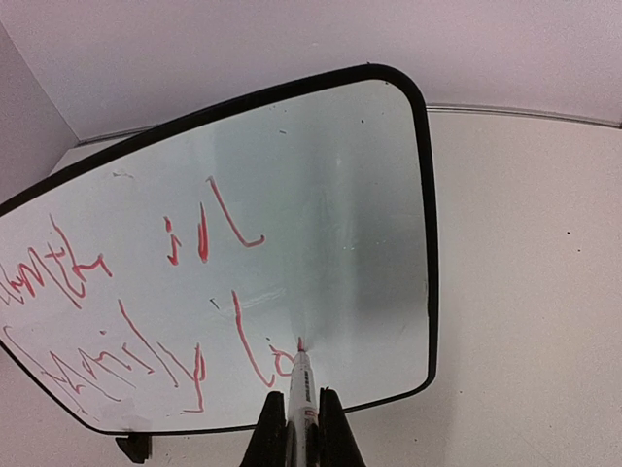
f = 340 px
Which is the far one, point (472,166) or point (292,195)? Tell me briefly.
Point (472,166) is more distant.
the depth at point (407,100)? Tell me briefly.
0.110m, roughly.
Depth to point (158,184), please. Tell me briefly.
Around 0.119m.
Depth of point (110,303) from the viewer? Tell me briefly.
That's 0.150m.
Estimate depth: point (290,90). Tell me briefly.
Looks like 0.106m.
